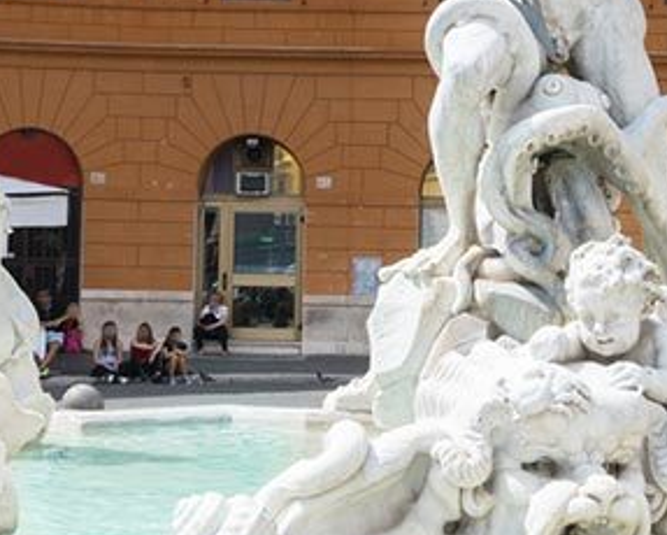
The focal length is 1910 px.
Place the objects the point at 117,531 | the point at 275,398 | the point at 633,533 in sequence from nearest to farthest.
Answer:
the point at 633,533
the point at 117,531
the point at 275,398

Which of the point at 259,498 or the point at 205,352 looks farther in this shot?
the point at 205,352

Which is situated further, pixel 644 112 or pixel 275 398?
pixel 275 398

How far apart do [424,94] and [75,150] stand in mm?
4998

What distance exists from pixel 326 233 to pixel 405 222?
3.69ft

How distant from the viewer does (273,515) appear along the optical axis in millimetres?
3107

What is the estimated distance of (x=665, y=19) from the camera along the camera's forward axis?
27212mm

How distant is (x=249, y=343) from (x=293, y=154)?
108 inches

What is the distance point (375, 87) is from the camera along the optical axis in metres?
27.1

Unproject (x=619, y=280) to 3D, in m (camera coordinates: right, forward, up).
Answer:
(0.53, 3.56, -0.02)

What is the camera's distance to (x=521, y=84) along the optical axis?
20.6ft

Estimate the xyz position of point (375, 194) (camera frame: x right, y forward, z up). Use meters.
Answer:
(0.59, 26.85, 1.03)

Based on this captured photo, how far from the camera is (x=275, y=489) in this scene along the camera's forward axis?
10.2ft

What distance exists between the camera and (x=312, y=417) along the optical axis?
26.8ft

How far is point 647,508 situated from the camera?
10.3ft

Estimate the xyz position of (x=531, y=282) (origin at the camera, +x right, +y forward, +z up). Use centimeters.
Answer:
(65, 626, -5)

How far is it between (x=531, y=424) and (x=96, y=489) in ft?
10.3

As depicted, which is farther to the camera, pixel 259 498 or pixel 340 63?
pixel 340 63

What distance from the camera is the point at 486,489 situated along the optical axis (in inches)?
125

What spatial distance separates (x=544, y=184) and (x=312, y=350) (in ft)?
65.7

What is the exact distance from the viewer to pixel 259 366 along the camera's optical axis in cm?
2379

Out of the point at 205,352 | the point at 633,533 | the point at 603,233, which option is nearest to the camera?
the point at 633,533

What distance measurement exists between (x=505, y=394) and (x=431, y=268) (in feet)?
10.6
